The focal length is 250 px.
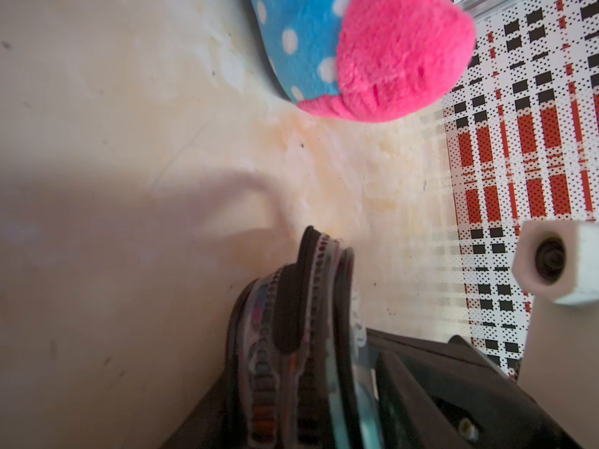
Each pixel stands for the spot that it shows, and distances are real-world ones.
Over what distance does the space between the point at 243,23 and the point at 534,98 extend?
0.60 meters

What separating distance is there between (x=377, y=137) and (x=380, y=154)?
0.046ft

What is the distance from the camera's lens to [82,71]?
71 mm

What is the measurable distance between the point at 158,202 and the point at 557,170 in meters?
0.63

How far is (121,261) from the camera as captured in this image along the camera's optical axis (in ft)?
0.24

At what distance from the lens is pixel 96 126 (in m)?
0.07

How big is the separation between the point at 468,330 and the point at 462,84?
476 mm

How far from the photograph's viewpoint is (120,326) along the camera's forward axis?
0.07 m

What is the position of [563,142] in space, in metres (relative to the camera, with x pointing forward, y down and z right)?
(0.433, -0.140, 0.477)

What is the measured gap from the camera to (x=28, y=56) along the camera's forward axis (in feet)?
0.21

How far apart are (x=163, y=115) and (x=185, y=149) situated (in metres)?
0.01

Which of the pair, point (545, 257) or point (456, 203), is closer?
point (545, 257)

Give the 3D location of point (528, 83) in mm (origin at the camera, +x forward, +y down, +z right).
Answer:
(460, -252, 437)

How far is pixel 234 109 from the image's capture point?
107 millimetres

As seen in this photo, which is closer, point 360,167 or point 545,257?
point 545,257

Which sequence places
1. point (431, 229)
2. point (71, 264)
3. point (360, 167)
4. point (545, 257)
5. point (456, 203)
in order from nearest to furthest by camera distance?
1. point (71, 264)
2. point (545, 257)
3. point (360, 167)
4. point (431, 229)
5. point (456, 203)

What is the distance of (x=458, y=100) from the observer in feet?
1.76

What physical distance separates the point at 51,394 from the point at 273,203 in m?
0.09

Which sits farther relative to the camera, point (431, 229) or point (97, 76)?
point (431, 229)

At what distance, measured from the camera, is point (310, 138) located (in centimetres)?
14.6

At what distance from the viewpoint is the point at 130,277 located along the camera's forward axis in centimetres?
7.5

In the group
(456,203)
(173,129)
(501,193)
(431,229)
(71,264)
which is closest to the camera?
(71,264)

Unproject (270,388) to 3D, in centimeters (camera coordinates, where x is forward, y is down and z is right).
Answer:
(6.9, 4.1, -0.8)
